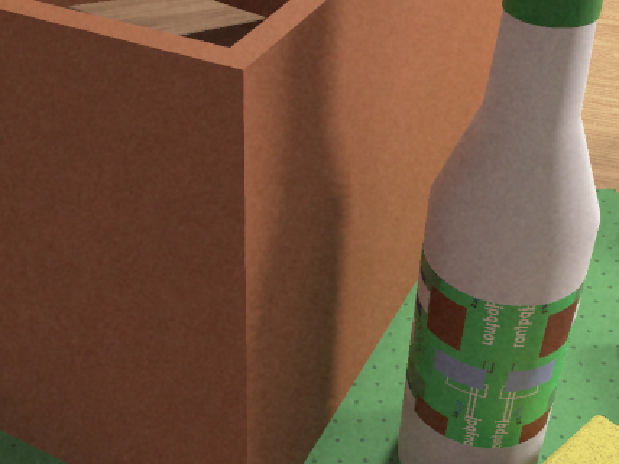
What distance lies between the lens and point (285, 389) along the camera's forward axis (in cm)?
36.5

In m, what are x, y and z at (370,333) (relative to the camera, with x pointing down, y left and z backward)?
(0.049, -0.030, -0.462)

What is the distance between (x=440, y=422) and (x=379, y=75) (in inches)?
5.51

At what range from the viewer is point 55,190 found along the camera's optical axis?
1.028 ft

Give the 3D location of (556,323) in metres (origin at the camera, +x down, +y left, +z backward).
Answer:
(0.032, -0.088, -0.346)

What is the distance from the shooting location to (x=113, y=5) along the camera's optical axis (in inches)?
16.02

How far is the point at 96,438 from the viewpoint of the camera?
390mm

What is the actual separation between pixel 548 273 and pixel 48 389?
206 millimetres

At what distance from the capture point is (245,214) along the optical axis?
0.279 meters

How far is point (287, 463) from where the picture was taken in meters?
0.396

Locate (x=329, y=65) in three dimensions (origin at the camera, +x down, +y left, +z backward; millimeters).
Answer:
(-55, -6, -306)

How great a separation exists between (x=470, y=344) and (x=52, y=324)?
159 millimetres

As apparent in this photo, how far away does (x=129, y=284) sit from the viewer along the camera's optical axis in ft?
1.060

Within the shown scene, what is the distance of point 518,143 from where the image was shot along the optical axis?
1.018 ft

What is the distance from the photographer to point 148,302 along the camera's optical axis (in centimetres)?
32.4
